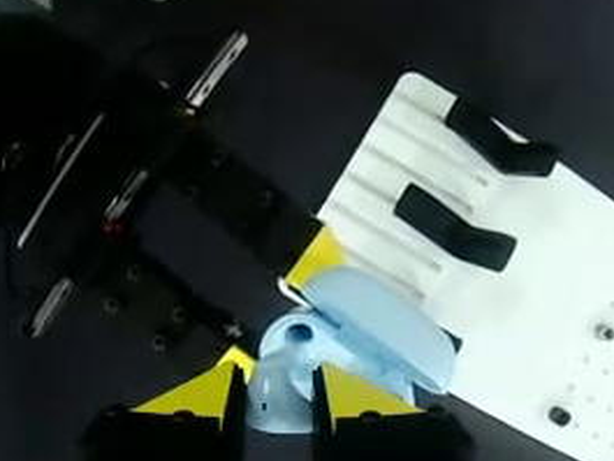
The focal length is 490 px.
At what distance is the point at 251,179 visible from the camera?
14.7 cm

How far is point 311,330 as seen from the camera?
0.139 meters

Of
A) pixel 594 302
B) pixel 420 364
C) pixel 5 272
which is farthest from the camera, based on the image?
pixel 5 272

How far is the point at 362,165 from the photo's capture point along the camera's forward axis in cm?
28.9

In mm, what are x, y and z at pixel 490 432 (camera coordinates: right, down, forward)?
(115, 129, 276)

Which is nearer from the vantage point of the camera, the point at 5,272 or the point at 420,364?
the point at 420,364

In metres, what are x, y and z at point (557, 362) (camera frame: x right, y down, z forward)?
(0.158, 0.086, 0.274)

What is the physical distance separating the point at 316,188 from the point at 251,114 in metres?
0.063

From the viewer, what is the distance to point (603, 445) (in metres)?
0.267

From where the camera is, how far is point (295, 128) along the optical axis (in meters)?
0.299

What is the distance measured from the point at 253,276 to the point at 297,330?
152 millimetres

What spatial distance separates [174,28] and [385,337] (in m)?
0.273

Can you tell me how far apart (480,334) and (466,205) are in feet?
0.259

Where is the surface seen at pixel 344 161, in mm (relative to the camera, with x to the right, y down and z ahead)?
(23, -42, 296)

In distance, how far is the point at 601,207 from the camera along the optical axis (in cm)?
28.1

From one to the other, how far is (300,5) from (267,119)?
0.279 feet

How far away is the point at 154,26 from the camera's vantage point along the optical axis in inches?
12.22

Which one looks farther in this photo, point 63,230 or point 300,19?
point 300,19

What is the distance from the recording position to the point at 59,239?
0.149m

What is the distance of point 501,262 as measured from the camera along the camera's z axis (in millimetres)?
245

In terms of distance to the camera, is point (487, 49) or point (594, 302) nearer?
point (594, 302)

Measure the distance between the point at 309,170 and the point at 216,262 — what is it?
0.079m

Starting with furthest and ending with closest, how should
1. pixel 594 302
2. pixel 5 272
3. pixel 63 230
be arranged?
pixel 5 272
pixel 594 302
pixel 63 230
